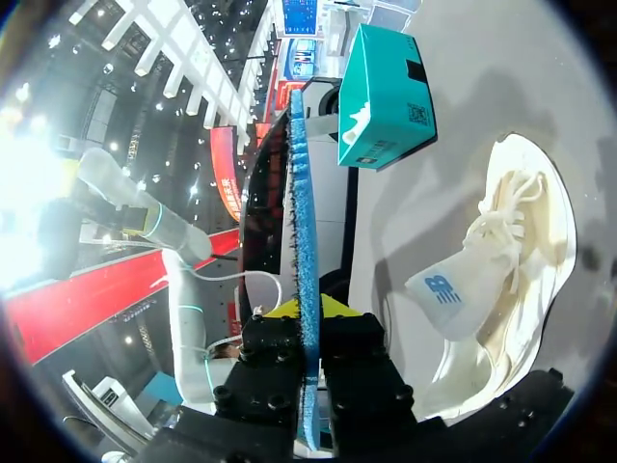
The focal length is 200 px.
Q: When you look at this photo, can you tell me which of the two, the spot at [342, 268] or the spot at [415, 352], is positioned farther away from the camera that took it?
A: The spot at [342, 268].
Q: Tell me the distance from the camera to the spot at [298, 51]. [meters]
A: Around 5.39 m.
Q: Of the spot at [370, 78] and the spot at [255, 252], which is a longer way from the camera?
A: The spot at [255, 252].
